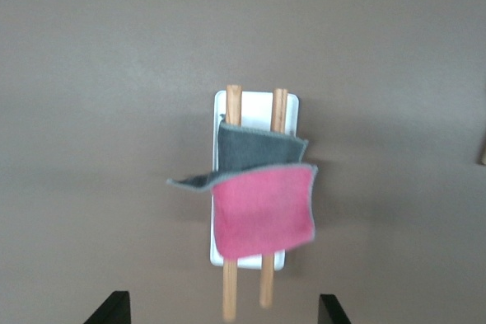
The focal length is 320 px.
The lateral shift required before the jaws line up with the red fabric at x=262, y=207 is 2.7 cm right.
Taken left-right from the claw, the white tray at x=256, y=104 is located 2.4 cm right.
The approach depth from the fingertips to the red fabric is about 15.7 cm.
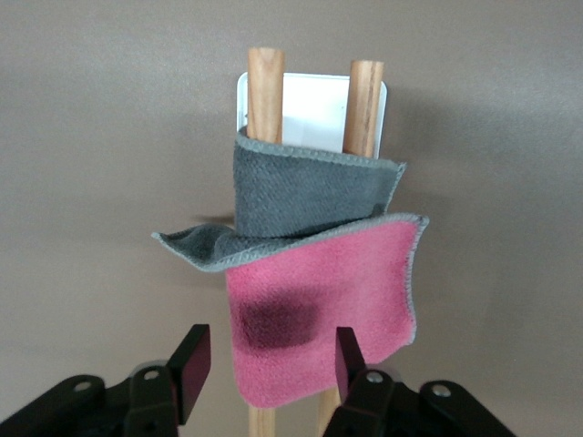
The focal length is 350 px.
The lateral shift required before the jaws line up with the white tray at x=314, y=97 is 2.5 cm right.
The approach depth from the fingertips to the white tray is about 10.2 cm.
